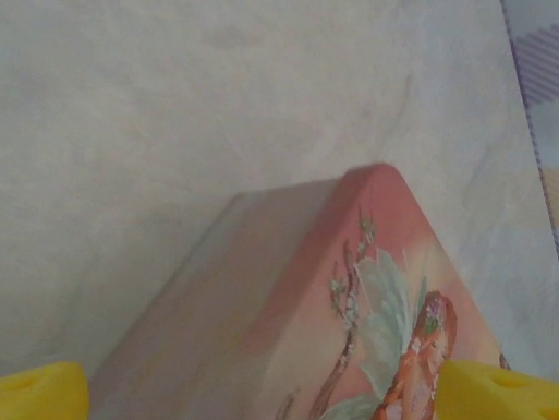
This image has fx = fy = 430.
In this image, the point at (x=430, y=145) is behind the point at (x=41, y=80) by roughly 20 centimetres.
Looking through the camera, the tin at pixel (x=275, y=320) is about 12 centimetres away.
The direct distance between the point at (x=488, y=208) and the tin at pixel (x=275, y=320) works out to 38 centimetres.
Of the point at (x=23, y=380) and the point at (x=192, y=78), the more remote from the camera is the point at (x=192, y=78).
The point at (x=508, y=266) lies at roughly 46 centimetres from the camera.
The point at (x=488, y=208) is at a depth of 43 centimetres.
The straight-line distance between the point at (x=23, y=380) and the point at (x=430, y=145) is 34 centimetres.
